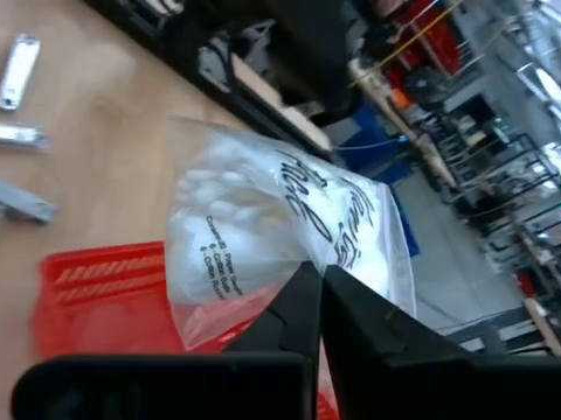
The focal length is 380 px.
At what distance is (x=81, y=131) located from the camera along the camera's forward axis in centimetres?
31.0

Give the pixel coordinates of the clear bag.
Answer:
[254, 233]

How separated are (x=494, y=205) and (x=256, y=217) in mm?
5370

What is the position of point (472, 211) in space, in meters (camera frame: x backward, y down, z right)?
(-4.897, 0.023, 2.501)

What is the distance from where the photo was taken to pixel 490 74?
478.8cm

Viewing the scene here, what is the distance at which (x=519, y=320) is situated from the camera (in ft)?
7.329

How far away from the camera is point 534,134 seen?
183.71 inches

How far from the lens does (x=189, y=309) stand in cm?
11.2

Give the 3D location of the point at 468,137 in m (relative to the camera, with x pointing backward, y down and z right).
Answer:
(-4.826, -0.937, 2.405)

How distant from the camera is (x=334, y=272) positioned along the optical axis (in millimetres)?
96

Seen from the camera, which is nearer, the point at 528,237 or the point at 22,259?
the point at 22,259

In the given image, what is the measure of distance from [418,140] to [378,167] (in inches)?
17.76

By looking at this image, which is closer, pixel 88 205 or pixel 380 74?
pixel 88 205

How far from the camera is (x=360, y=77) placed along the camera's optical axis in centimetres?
205.0

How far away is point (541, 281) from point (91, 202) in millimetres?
5457

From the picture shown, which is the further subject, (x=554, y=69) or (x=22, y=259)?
(x=554, y=69)

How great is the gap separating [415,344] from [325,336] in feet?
0.109

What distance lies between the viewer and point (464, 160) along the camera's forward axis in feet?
15.958
